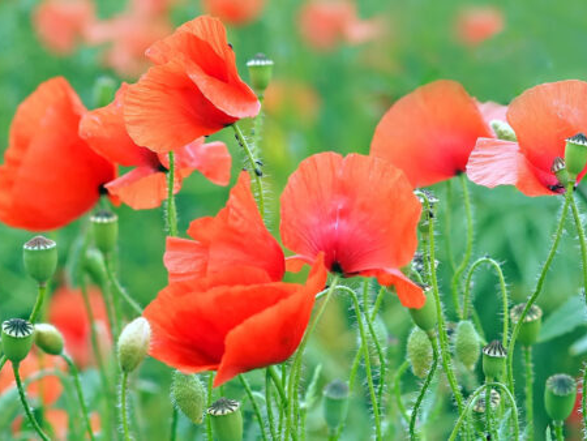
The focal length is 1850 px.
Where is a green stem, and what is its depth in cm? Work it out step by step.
Pixel: (535, 292)
Edge pixels: (514, 410), (566, 201)
Apparent size = √((566 - 514)² + (410 - 201)²) = 215 px
Real size ≈ 8.5 cm
Distance = focal length × real size / apparent size = 1850 × 8.5 / 215 = 73.1 cm
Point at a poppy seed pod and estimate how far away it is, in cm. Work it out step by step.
Pixel: (133, 343)
Edge pixels: (124, 371), (142, 317)
Apparent size = √((142 - 124)² + (371 - 317)²) = 57 px
Real size ≈ 2.0 cm
Distance = focal length × real size / apparent size = 1850 × 2.0 / 57 = 64.9 cm
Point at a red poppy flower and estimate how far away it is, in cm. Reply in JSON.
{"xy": [548, 136], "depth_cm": 70.6}
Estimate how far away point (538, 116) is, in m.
0.704
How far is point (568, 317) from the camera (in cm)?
89.6
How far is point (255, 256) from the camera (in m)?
0.683
